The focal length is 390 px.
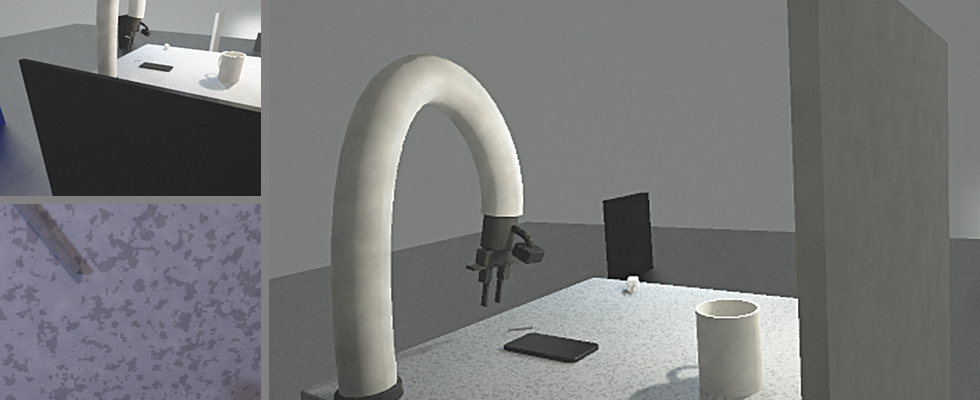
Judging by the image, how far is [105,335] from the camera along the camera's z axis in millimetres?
162

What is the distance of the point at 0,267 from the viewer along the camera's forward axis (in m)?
0.142

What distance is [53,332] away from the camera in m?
0.158

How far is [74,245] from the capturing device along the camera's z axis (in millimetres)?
143

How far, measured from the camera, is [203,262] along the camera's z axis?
0.155 m

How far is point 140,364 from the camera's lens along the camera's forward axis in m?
0.172

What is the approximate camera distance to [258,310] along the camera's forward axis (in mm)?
170

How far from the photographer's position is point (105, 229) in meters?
0.142
